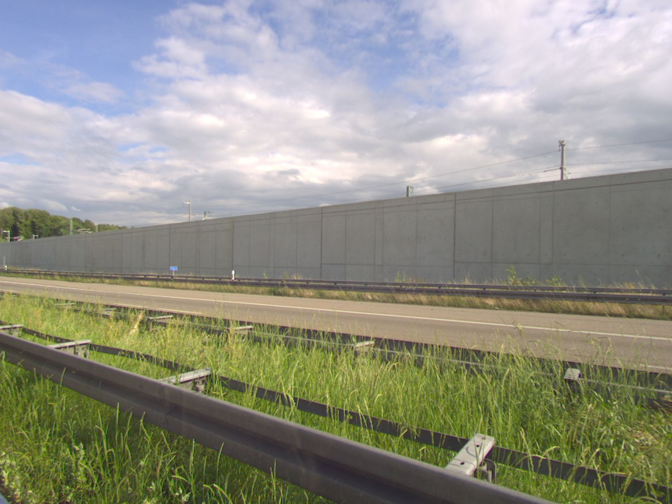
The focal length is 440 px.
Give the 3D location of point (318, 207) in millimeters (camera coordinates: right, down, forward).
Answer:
(-1272, -3103, 32364)

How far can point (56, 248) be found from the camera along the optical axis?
204 feet

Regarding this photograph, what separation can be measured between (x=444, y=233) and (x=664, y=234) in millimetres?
10195

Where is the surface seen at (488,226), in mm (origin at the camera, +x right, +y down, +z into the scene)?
(8269, -1333, 24400)

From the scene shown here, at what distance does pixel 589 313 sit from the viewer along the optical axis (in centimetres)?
1574

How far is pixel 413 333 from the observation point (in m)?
10.7

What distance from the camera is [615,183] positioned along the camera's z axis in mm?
20870

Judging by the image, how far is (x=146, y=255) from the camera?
46995mm

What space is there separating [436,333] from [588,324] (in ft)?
16.8

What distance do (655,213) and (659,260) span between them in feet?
6.64

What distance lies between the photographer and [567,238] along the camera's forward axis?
22.0 m

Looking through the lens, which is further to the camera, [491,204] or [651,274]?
[491,204]

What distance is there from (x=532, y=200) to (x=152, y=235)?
37503mm

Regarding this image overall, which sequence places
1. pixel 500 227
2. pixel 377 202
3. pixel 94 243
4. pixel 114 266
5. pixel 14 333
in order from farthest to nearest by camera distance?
pixel 94 243 → pixel 114 266 → pixel 377 202 → pixel 500 227 → pixel 14 333

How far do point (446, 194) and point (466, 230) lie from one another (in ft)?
7.70

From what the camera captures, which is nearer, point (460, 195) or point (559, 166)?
point (460, 195)

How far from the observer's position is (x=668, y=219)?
1960cm

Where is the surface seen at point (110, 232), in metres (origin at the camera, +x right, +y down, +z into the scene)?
(-26.78, -2.22, 52.20)

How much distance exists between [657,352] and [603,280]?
14.3m

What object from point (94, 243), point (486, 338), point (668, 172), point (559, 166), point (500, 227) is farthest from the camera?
point (94, 243)

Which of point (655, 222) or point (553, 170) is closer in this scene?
point (655, 222)

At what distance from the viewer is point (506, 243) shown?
2380cm

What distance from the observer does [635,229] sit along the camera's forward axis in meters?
20.3
